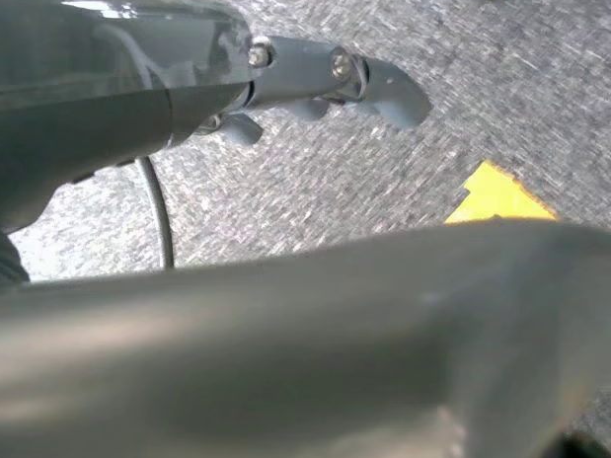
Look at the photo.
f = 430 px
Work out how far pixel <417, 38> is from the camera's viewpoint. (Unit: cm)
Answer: 64 cm
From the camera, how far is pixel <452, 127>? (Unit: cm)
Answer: 61 cm
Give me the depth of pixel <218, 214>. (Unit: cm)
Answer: 73 cm
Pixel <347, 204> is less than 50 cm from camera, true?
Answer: no
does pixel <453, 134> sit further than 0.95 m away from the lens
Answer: no
